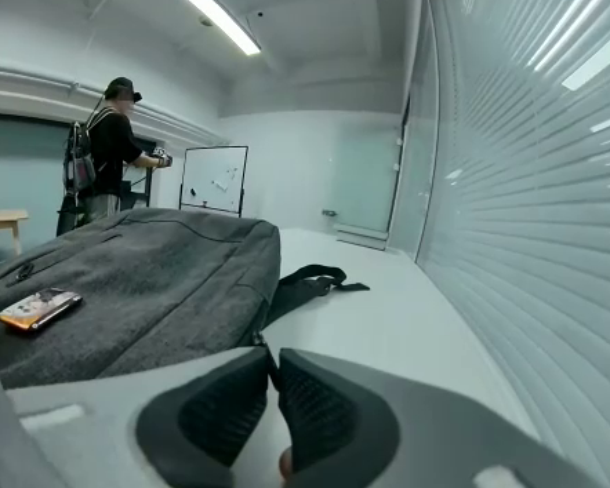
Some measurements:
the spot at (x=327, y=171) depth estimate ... 290.0 centimeters
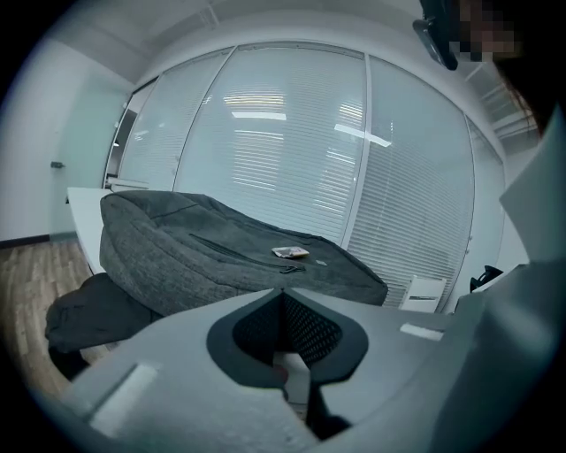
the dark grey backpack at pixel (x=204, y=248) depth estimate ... 14.5 centimeters
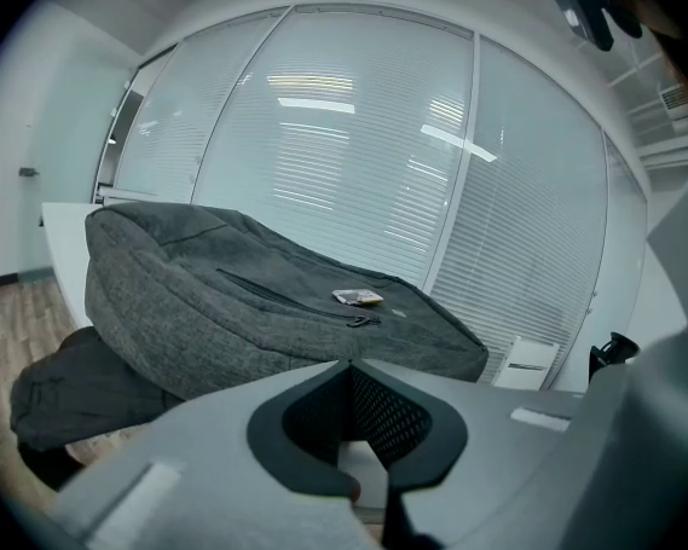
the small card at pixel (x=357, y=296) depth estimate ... 25.1 centimeters
